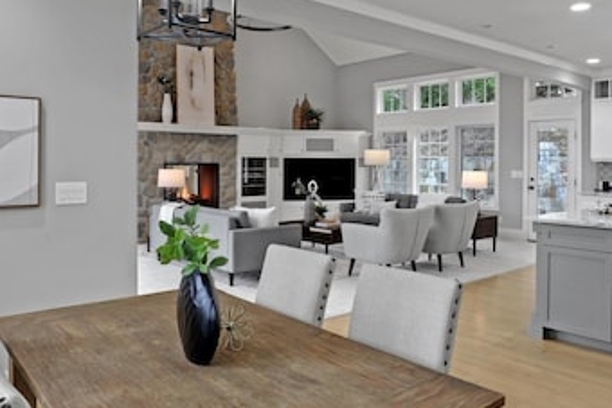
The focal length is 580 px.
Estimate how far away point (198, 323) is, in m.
1.62
